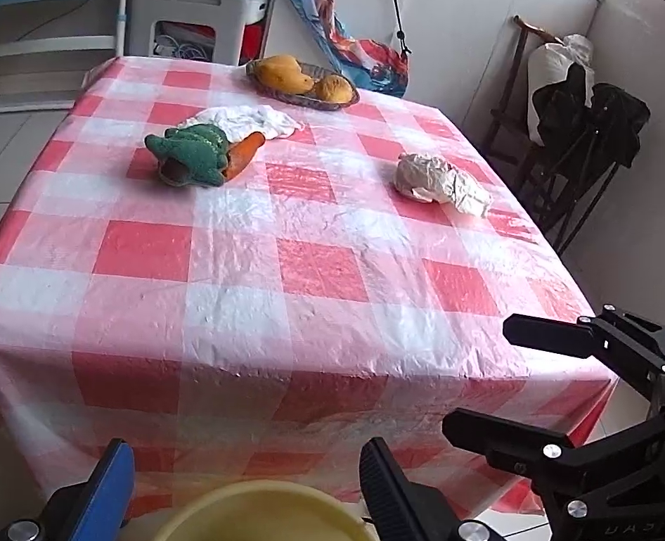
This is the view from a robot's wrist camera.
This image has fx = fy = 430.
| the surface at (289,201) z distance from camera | 33.5 centimetres |
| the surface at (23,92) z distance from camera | 124.4 centimetres |
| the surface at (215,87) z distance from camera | 47.7 centimetres |
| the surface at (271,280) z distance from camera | 26.0 centimetres |
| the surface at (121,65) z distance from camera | 46.3 centimetres |
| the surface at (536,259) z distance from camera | 39.9 centimetres |
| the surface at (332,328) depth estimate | 24.5 centimetres |
